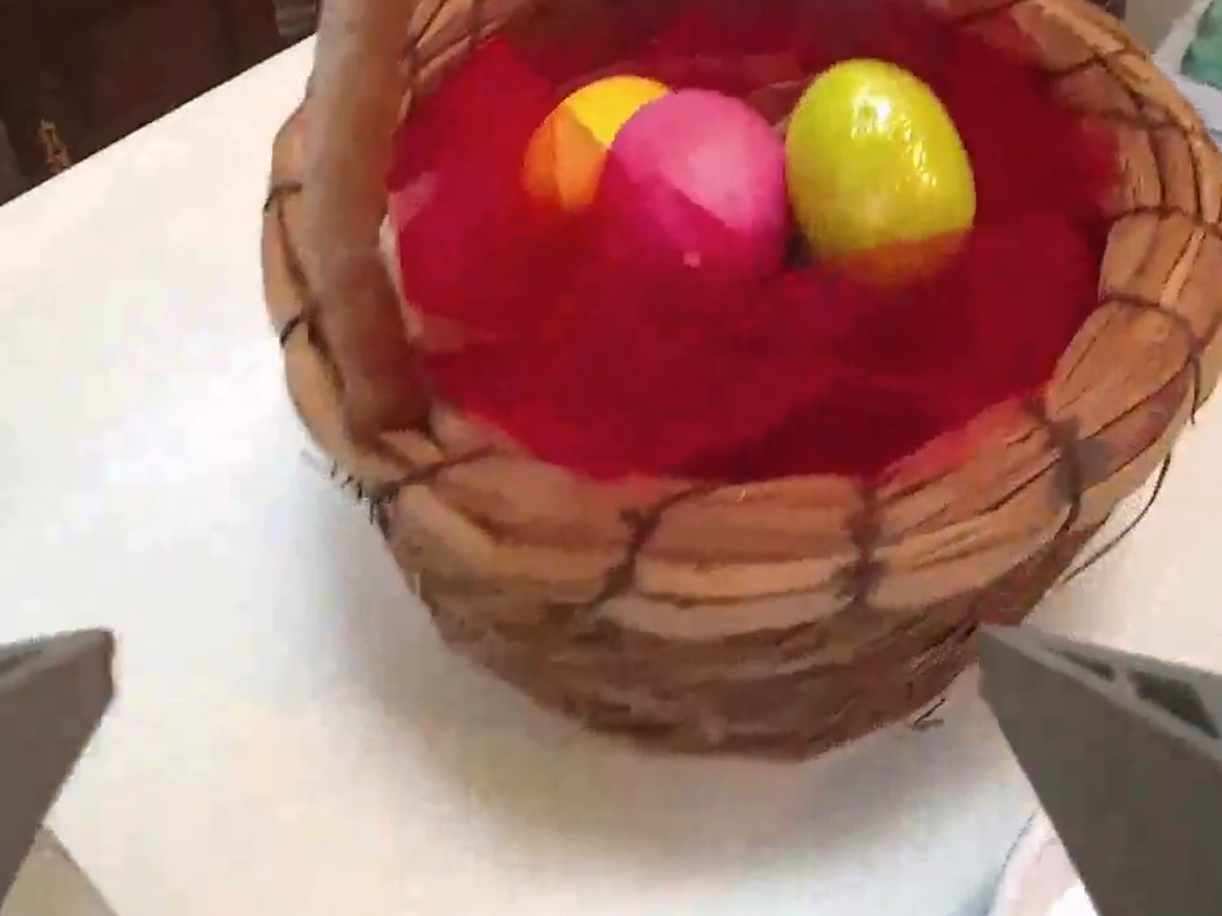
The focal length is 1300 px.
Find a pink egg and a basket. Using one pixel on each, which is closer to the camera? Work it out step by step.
Pink egg: at (696, 168), depth ≈ 25.8 cm
Basket: at (672, 609), depth ≈ 23.0 cm
Compare the depths: 23.0 < 25.8
Closer to the camera: basket
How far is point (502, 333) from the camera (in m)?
0.267
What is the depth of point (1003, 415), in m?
0.239
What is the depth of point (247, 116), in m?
0.517
